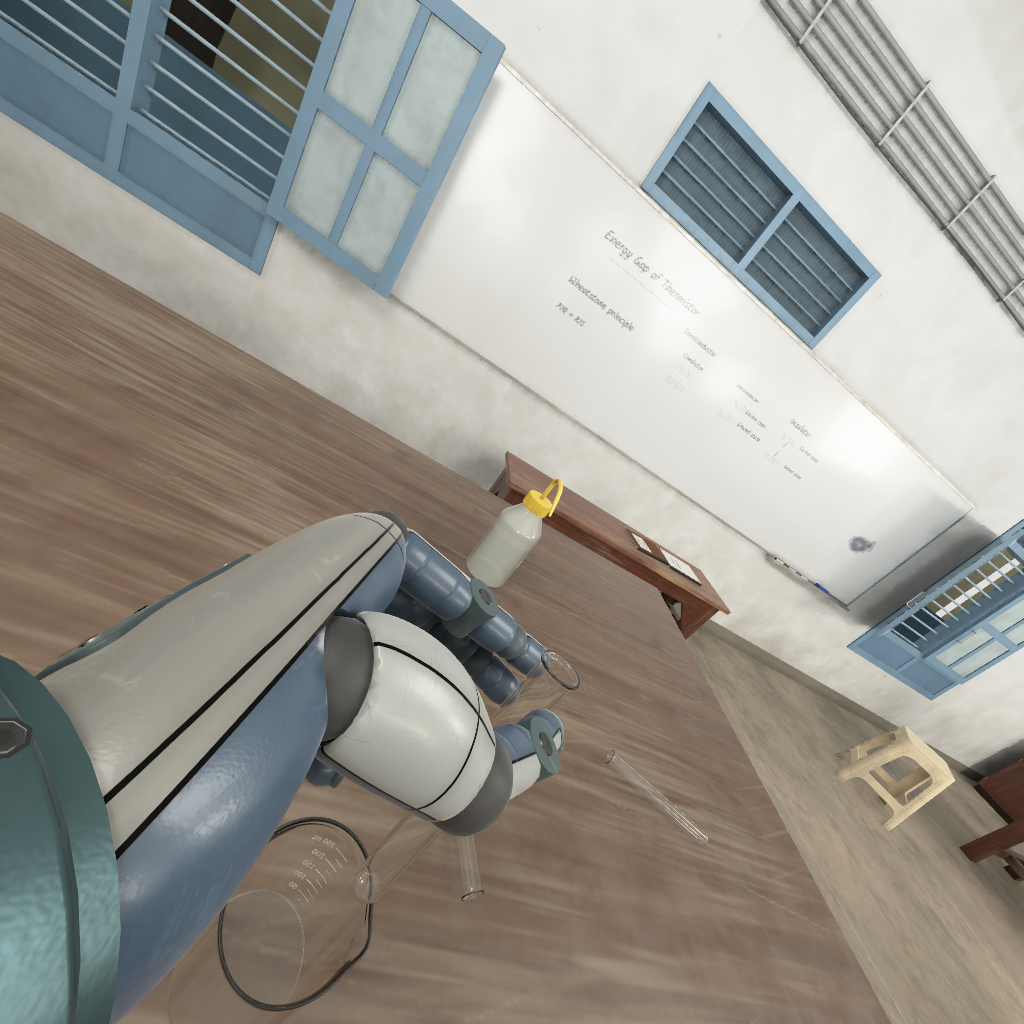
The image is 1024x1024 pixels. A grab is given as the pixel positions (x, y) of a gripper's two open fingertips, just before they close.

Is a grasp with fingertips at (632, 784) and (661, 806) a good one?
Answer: No

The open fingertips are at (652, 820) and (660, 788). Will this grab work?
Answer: Yes

